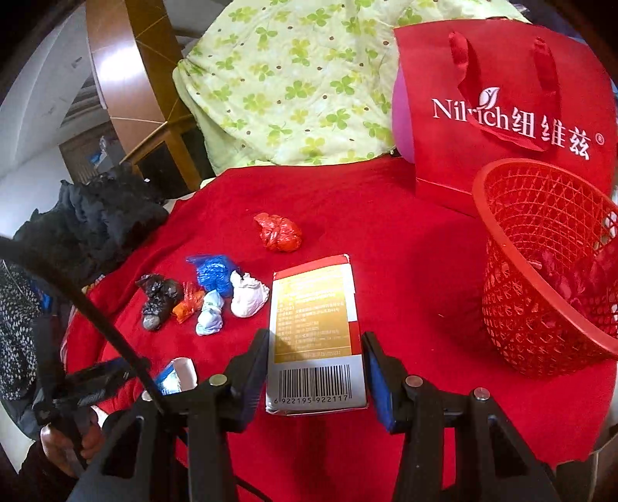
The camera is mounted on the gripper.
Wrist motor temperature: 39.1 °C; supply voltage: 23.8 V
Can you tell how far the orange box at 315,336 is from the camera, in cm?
Approx. 10.8 centimetres
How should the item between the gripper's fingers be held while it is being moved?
Gently but firmly, without crushing it.
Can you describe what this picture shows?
A black gripper holds a small box with a barcode above a surface covered in red cloth, with crumpled plastic bags, a red basket and a large red bag around it.
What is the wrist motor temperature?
39.1 °C
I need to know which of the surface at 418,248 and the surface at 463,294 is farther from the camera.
The surface at 418,248
